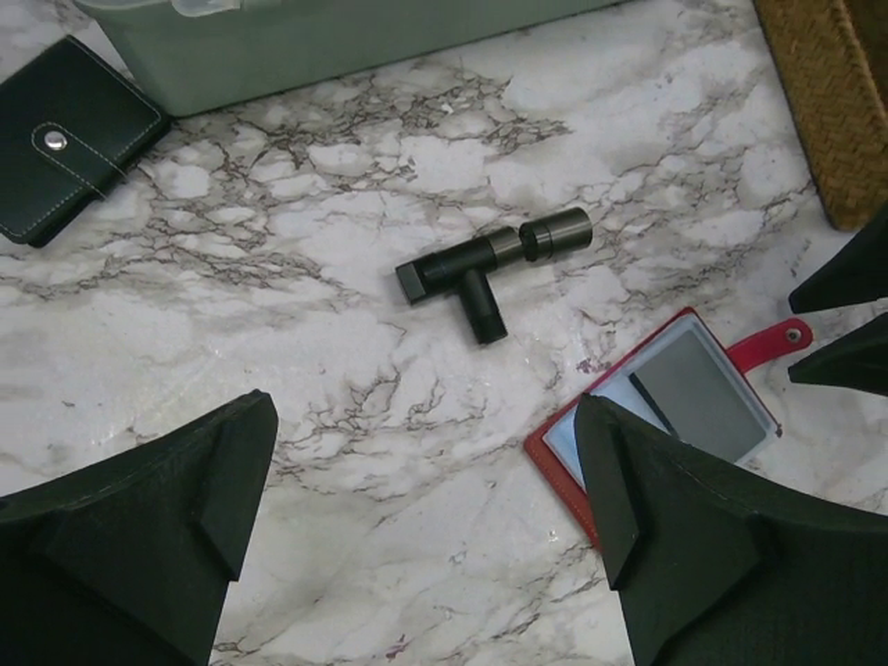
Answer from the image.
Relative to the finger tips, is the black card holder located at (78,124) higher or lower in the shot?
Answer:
Higher
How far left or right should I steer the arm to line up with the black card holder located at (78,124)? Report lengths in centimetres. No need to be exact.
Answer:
19 cm to the left
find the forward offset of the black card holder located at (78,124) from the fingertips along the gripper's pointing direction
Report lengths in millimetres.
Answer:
Around 195 mm
